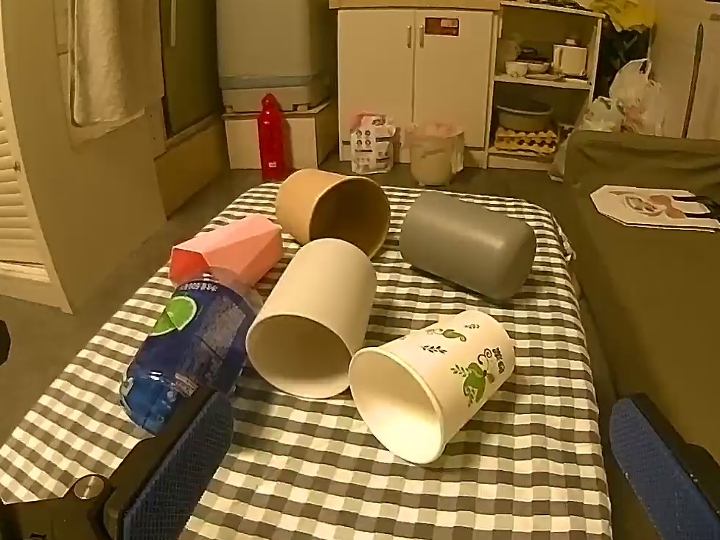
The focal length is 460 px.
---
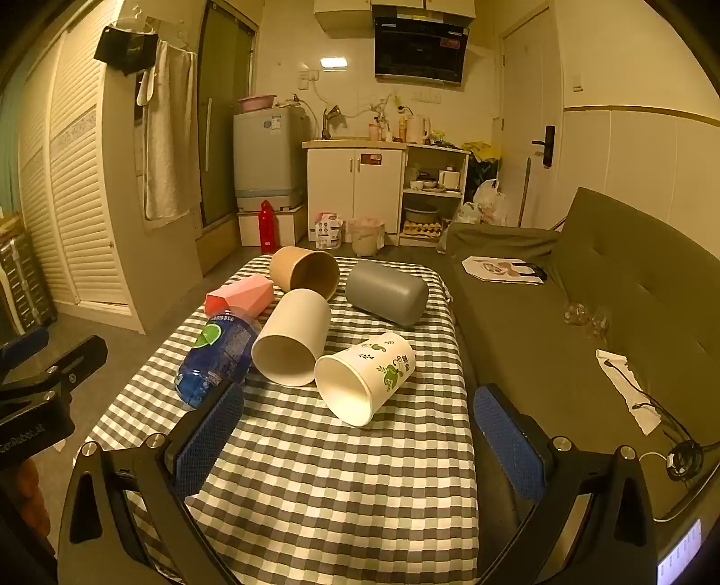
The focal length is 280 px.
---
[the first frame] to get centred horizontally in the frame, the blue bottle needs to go right.
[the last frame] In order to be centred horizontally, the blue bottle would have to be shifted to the right.
